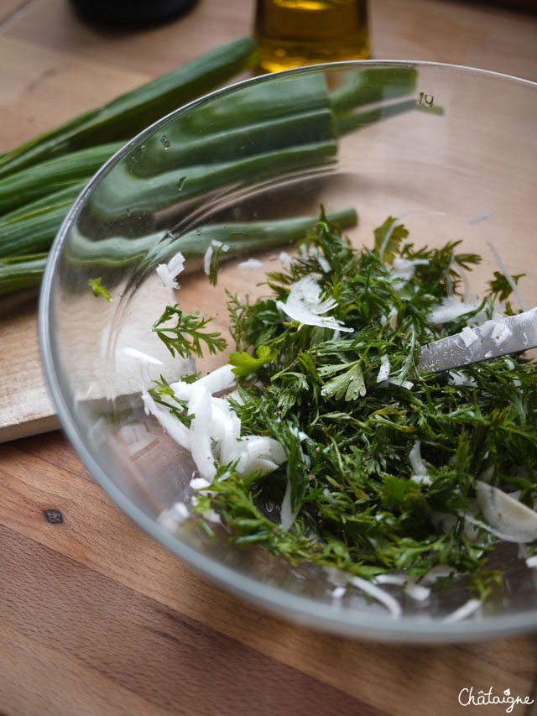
relative depth the spot at pixel <468, 208> wrt the sliced white onion at <201, 433>:
78mm
distance camera to the spot at pixel <87, 254>:
381mm
the spot at pixel <244, 429> depth estimate:
376mm
the spot at pixel <212, 176> depth from viewpoint:
430mm
the sliced white onion at <201, 433> ↔ the spot at pixel <468, 208> distance:
160mm
